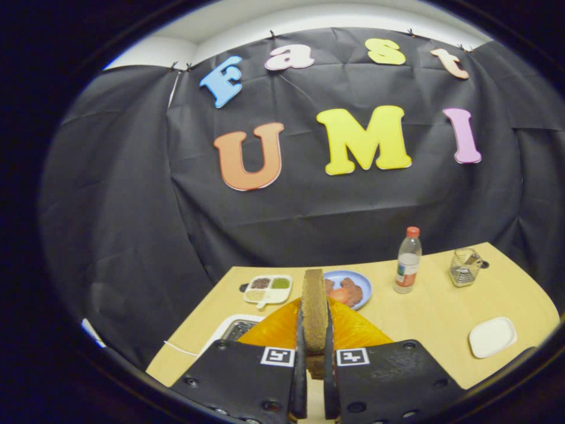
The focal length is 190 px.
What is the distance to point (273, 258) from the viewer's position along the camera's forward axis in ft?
2.801

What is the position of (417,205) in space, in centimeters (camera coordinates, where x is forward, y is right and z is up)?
(63.4, 54.7, 3.3)

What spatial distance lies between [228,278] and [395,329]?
65.4 cm

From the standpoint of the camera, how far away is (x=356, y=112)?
0.621m

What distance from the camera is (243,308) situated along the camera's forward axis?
527 millimetres

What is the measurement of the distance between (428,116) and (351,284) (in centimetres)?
83.5

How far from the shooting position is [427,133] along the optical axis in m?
0.545

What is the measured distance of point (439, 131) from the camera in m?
0.515

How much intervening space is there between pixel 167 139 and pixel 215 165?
35.6 cm

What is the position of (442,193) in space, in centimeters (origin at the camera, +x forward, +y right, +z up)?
(58.5, 66.3, 9.7)

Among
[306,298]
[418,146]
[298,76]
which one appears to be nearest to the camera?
[306,298]

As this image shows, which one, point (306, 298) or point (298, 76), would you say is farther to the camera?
point (298, 76)

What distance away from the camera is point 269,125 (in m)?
0.730

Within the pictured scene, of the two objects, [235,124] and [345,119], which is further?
[235,124]

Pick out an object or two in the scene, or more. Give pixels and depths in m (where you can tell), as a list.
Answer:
- small wire basket [465,267]
- upright clear bottle [408,260]
- pale wooden table [442,312]: 0.284 m
- small white divided dish [267,289]: 0.596 m
- blue plate [364,281]: 0.511 m
- white toaster [237,328]: 0.291 m

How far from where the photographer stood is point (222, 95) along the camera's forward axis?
2.382 ft

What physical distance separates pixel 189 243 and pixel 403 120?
1172 mm

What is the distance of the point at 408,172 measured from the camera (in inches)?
24.35
